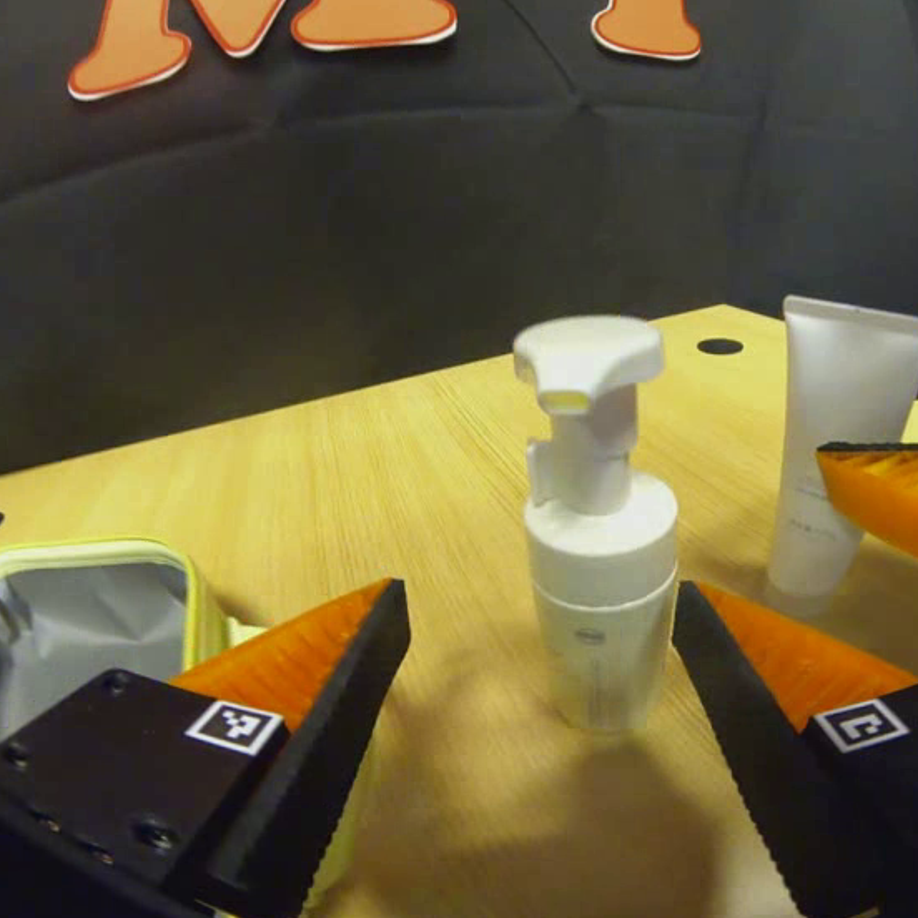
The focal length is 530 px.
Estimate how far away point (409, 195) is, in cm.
49.6
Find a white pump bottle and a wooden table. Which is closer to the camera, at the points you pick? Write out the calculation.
White pump bottle: at (599, 534), depth ≈ 13.0 cm
Wooden table: at (408, 469), depth ≈ 42.2 cm
Depths: 13.0 < 42.2
Closer: white pump bottle
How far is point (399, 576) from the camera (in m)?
0.302
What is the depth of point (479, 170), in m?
0.515
